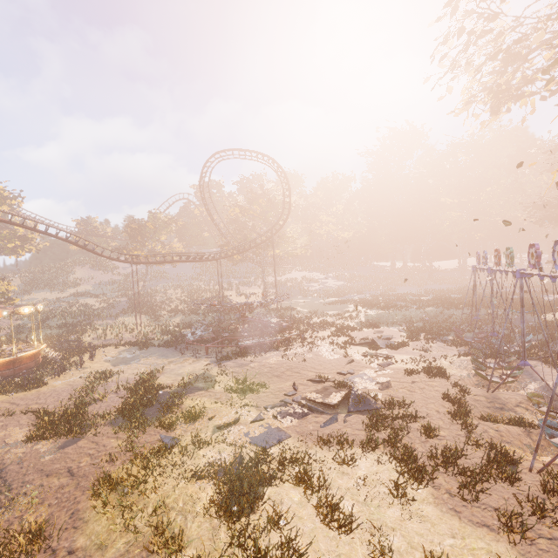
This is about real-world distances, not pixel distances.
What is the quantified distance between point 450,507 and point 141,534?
326 inches

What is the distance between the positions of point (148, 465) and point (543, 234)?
106m

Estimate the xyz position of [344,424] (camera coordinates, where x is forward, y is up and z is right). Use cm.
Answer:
(1229, -639, 290)

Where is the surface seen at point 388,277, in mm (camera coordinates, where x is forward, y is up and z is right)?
(69438, 325, 27233)

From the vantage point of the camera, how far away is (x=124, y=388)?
17.0 meters

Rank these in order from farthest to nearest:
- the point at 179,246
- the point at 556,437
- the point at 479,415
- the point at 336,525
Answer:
the point at 179,246, the point at 479,415, the point at 556,437, the point at 336,525

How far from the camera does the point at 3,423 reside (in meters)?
13.9

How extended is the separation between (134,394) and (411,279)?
65.1 m

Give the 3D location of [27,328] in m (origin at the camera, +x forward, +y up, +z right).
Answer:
(35.75, -6.31, -32.23)

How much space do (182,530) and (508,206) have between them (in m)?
79.4

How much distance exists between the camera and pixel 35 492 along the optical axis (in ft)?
29.0

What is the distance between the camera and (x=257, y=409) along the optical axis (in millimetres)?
14016

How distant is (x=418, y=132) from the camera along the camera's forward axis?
7100cm

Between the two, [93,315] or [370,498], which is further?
[93,315]

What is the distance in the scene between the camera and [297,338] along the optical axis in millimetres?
26062

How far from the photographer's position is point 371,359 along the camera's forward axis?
20.2m

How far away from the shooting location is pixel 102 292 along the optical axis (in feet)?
180

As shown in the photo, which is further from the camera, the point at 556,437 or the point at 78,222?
the point at 78,222

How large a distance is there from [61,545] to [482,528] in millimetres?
10931

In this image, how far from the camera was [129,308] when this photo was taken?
147 ft

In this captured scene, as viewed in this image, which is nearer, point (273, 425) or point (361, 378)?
point (273, 425)

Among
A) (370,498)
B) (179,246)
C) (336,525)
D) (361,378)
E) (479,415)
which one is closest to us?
(336,525)

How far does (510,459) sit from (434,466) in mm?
3026
